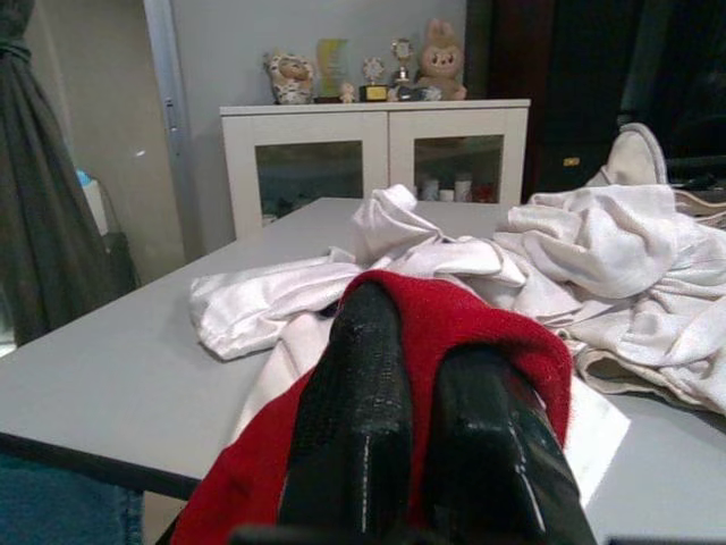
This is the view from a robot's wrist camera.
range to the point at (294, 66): 1285 millimeters.
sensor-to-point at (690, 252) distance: 334 millimeters.
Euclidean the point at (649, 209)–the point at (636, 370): 144 millimeters.
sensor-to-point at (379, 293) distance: 78 millimeters.
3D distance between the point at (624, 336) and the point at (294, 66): 1225 millimeters.
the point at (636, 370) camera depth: 266 millimeters.
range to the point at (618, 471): 209 millimeters.
